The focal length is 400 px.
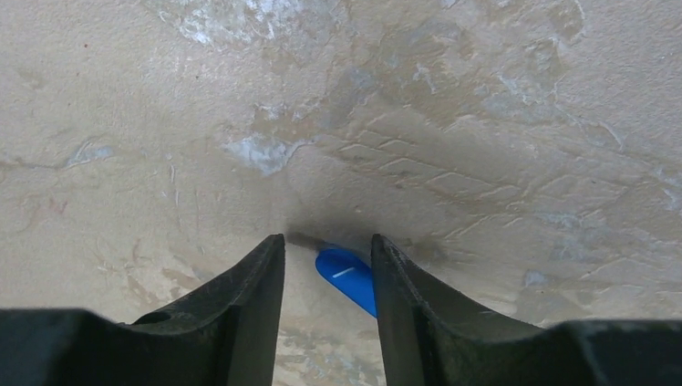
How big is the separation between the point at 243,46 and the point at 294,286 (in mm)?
99

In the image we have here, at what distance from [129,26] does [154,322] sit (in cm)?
9.9

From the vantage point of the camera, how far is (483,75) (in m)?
0.116

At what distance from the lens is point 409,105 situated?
12.4 cm

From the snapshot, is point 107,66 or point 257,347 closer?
point 257,347

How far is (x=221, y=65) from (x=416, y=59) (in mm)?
61

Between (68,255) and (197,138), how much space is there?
99 millimetres

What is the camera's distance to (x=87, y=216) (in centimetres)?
16.6

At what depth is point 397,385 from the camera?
0.297 feet

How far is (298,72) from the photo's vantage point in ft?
0.405

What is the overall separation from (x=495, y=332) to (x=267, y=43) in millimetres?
100

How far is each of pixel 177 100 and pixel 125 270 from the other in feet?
0.304

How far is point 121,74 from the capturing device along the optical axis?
0.430 ft

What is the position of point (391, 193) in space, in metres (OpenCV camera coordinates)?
(0.018, 0.000, 0.140)

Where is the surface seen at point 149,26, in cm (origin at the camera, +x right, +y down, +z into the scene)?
(-6.0, -5.2, 12.2)

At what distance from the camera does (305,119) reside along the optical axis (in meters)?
0.131

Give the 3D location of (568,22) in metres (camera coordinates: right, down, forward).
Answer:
(0.061, -0.046, 0.107)

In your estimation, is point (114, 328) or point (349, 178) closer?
point (114, 328)

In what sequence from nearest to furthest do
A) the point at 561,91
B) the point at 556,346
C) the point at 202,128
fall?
1. the point at 556,346
2. the point at 561,91
3. the point at 202,128

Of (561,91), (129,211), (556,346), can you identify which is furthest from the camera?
(129,211)

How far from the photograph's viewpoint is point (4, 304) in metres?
0.206

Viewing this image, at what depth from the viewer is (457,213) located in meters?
0.141

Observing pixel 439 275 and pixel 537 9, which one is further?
pixel 439 275
